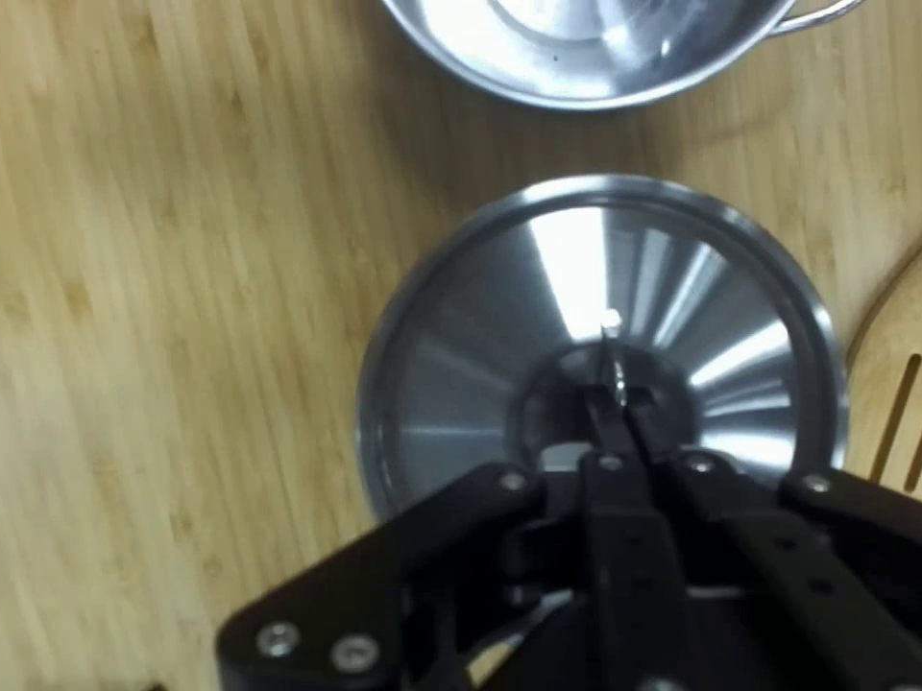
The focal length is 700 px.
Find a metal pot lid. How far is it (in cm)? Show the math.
Position in the image: (601, 250)
Edges: (365, 358), (828, 316)
Size in pixels = √((828 − 365)² + (358 − 316)²) = 465 px
Real size ≈ 11.1 cm
Depth = focal length × real size / size in pixels = 700 × 11.1 / 465 = 16.7 cm
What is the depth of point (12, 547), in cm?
27.6
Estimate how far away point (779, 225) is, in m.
0.228
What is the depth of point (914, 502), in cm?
11.6
